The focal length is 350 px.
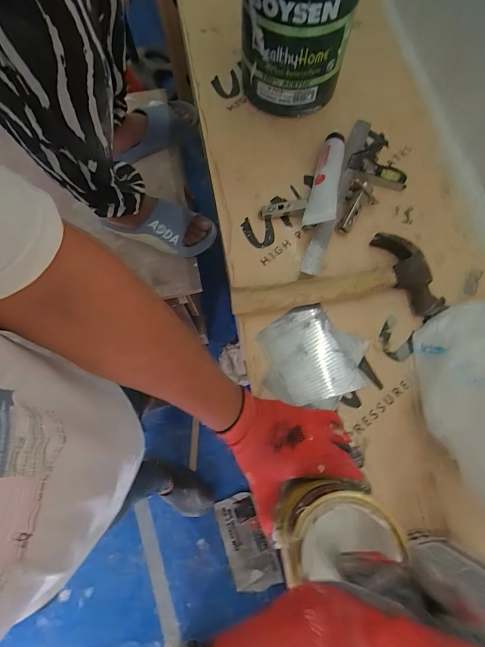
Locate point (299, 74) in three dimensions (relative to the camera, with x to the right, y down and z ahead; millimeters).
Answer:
(87, -381, 531)

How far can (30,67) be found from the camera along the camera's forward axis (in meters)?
0.335

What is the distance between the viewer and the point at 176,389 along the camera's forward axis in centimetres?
33.7

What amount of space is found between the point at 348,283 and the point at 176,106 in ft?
2.432

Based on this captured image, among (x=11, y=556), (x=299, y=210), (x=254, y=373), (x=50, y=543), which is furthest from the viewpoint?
(x=299, y=210)

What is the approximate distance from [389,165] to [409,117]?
0.529ft

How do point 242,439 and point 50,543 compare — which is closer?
point 50,543

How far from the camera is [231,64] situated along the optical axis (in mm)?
668

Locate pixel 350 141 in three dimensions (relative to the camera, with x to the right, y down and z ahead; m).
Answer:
(0.177, -0.298, 0.566)

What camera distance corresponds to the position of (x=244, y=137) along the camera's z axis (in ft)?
1.981

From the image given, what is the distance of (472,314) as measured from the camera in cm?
44.3

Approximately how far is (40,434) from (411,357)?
1.449 ft

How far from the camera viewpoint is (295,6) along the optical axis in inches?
17.44

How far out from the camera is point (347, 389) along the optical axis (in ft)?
1.524

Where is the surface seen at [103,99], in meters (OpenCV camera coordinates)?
(-0.167, -0.270, 0.417)

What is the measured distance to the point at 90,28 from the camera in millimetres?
347

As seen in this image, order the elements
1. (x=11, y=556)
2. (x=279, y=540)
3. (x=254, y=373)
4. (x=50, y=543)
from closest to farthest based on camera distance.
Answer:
(x=11, y=556) < (x=50, y=543) < (x=279, y=540) < (x=254, y=373)

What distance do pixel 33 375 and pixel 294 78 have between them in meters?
0.556

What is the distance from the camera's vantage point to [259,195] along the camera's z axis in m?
0.554

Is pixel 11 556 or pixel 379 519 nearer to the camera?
pixel 11 556

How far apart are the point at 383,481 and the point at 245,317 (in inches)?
10.86

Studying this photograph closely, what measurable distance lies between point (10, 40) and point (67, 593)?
57.91 inches

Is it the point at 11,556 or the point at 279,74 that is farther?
the point at 279,74
